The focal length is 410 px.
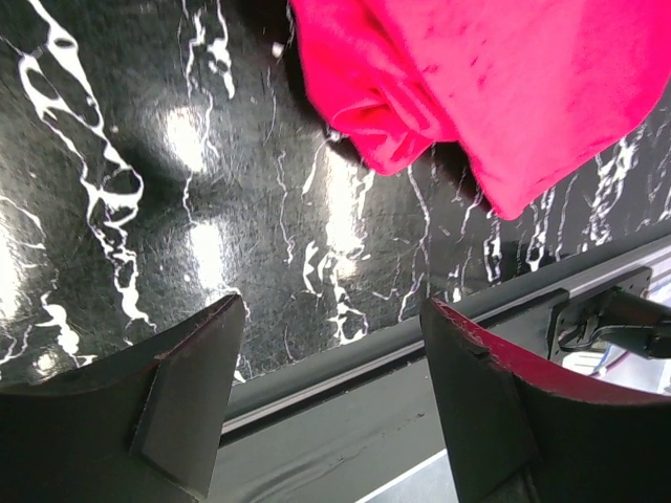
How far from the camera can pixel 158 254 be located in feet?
0.706

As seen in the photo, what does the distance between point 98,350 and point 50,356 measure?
0.81 inches

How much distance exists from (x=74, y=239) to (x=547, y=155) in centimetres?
35.2

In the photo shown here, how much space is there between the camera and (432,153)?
29.0 cm

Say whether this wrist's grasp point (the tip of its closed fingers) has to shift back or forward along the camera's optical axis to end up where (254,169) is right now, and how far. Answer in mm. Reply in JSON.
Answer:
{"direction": "forward", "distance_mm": 79}

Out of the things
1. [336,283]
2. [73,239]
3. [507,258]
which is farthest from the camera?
[507,258]

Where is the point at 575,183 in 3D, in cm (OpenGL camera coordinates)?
(23.0, 6.9, -39.1)

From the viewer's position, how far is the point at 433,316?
13.4cm

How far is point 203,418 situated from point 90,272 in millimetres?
133

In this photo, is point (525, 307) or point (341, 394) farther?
point (525, 307)

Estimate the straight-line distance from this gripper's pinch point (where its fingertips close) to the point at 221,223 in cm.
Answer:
10.7

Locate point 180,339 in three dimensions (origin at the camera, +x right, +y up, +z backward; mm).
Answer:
(-38, -20, -100)

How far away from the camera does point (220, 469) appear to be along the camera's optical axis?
274 millimetres

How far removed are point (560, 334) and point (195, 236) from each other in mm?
403

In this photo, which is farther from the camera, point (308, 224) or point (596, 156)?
point (596, 156)

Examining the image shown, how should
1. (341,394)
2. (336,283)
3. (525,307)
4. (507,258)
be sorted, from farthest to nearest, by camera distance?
(525,307) → (507,258) → (341,394) → (336,283)

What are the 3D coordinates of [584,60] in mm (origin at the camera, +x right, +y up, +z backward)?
(207, 163, -338)

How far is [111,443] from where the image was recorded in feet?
0.212

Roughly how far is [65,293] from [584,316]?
1.614 ft

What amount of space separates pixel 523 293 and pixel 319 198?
26.3 cm

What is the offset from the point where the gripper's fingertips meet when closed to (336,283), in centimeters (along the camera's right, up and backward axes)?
(0.1, 0.0, -13.2)

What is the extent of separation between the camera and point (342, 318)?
0.293 meters

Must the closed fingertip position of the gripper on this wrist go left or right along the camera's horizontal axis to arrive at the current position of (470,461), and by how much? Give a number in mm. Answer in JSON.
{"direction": "right", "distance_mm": 34}

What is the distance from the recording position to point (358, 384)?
32.3cm

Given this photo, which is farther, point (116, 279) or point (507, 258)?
point (507, 258)

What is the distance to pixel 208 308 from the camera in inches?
5.08

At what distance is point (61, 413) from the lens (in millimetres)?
53
